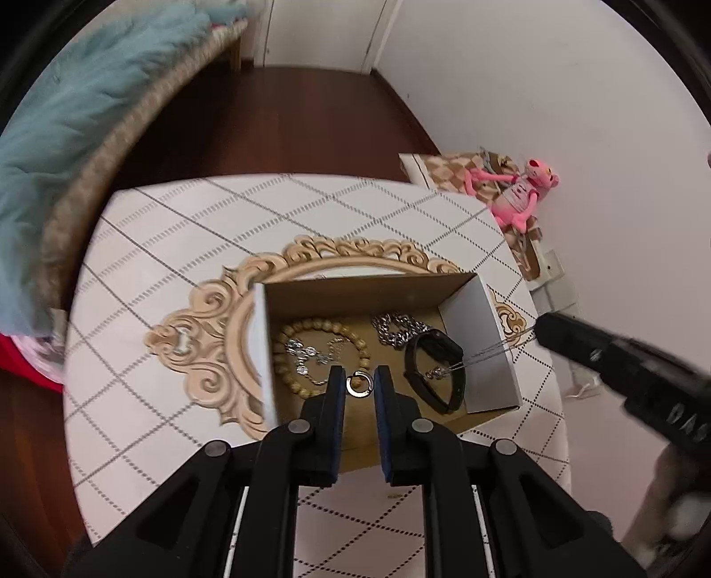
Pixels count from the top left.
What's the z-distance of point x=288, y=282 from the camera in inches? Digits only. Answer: 6.8
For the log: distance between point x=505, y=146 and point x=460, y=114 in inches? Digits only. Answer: 12.9
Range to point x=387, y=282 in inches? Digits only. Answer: 7.9
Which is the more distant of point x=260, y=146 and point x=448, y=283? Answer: point x=260, y=146
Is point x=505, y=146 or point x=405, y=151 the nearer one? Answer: point x=505, y=146
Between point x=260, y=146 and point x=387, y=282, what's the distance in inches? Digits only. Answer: 43.8
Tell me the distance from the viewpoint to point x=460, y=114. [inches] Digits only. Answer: 36.5
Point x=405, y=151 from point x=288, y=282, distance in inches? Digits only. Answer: 52.4
